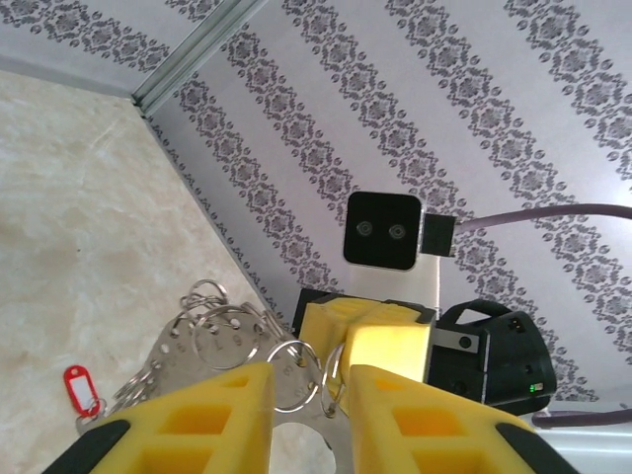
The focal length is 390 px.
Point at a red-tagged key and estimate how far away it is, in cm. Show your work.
Pixel: (77, 380)
Edges: (71, 367), (91, 416)
Size in the image = √((91 - 71)² + (416 - 367)²) = 53 px
True size ≈ 4.8 cm
Depth = focal length · true size / size in the image = 390 · 4.8 / 53 = 35.3 cm
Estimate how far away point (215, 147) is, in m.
0.76
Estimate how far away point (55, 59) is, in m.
0.57
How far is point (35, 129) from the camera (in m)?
0.47
